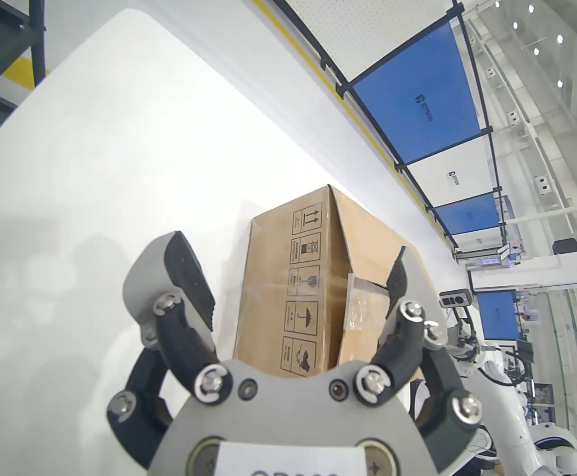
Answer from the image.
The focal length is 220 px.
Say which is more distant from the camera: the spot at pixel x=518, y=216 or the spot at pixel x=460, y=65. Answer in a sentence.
The spot at pixel x=518, y=216 sits farther back.

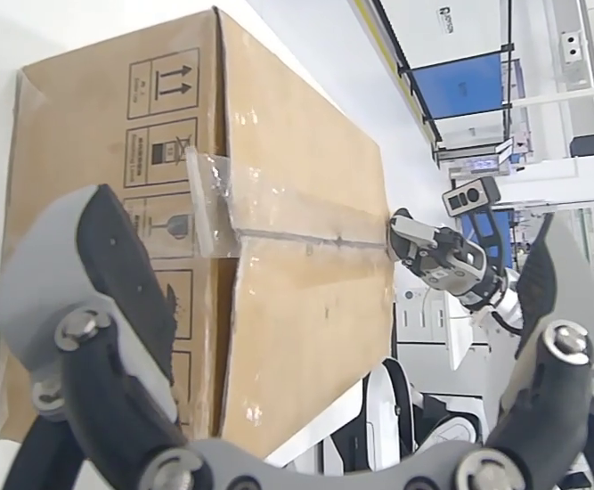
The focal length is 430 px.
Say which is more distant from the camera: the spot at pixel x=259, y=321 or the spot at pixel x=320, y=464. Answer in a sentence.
The spot at pixel x=320, y=464 sits farther back.

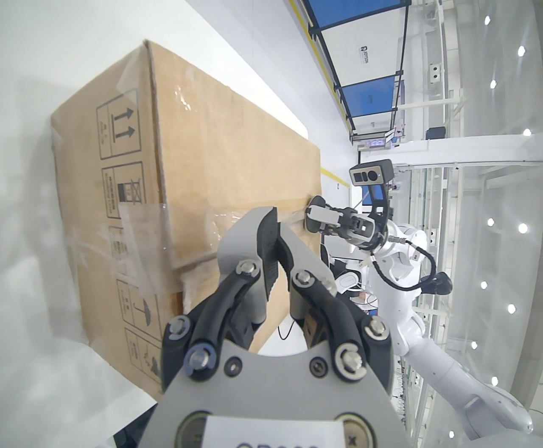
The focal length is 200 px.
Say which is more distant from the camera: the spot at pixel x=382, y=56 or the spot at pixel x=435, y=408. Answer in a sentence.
The spot at pixel x=435, y=408 sits farther back.

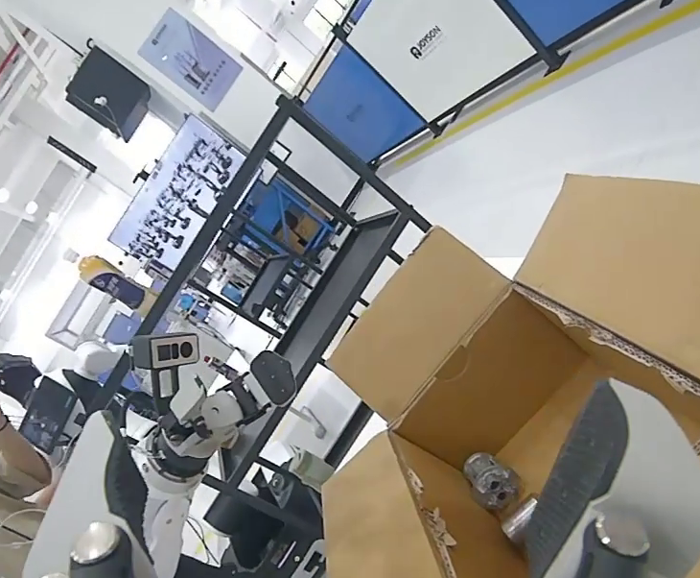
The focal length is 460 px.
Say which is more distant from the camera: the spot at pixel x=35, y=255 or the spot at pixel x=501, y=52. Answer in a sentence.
The spot at pixel x=35, y=255 sits farther back.

